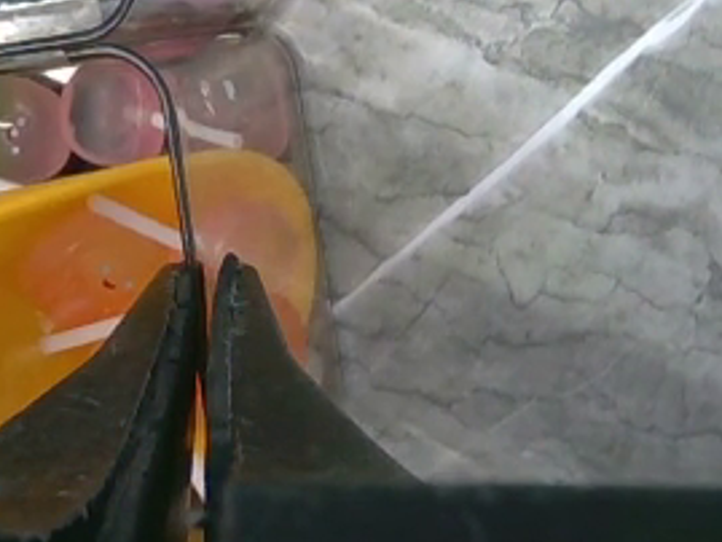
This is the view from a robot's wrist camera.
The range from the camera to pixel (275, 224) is 18.8 cm.
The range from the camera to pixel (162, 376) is 10.0 cm.
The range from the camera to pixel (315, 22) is 18.6 cm.
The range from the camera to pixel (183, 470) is 7.9 cm.
